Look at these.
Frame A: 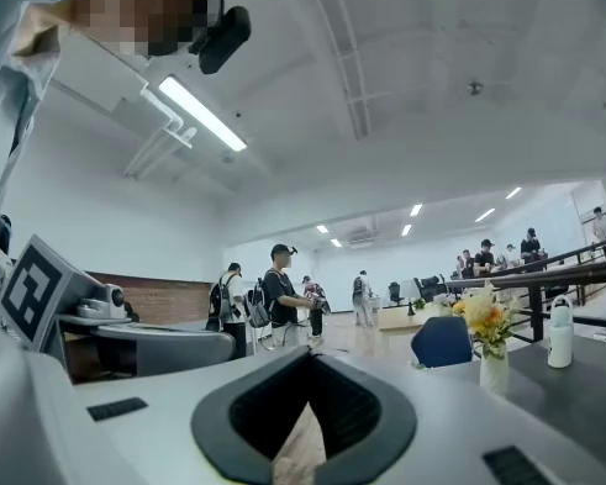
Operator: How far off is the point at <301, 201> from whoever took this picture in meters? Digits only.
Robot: 2.92
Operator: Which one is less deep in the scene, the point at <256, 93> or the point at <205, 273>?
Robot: point at <256, 93>
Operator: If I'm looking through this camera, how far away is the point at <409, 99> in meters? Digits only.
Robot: 2.14
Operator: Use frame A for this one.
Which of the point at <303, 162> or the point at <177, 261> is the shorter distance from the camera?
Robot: point at <177, 261>
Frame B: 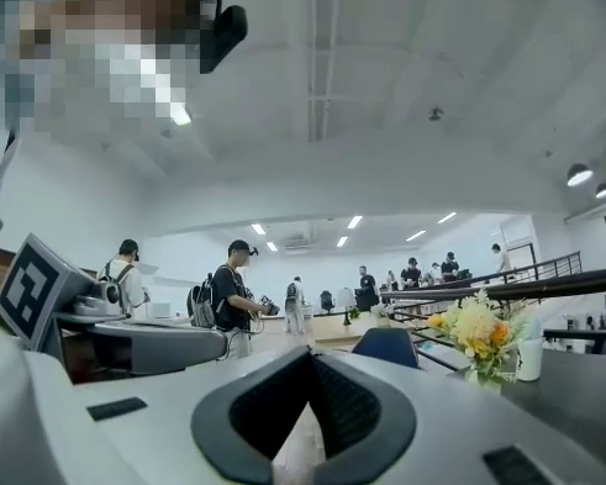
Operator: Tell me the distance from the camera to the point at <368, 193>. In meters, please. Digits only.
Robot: 2.59
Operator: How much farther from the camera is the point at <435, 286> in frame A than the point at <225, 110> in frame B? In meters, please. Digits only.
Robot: 0.60
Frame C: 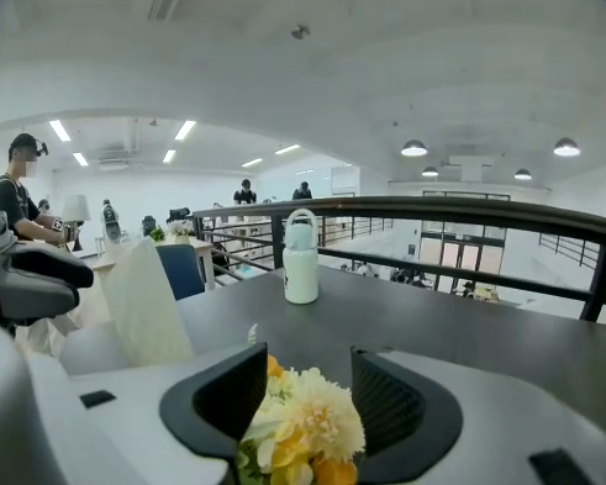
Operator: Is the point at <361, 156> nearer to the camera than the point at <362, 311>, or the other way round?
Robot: point at <362, 311>
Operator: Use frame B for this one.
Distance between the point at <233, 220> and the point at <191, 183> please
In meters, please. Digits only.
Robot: 1.01
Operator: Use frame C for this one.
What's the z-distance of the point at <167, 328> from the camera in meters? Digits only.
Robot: 0.15
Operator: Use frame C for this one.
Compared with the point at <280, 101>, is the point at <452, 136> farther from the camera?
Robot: Yes
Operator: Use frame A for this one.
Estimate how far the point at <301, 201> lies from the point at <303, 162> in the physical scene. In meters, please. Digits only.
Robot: 0.72
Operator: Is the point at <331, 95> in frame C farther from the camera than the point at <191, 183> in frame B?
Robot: Yes
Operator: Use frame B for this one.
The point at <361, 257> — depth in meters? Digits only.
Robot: 5.17
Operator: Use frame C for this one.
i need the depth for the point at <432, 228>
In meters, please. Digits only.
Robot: 6.51
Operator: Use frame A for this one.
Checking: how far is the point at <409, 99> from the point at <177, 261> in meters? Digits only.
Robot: 4.22
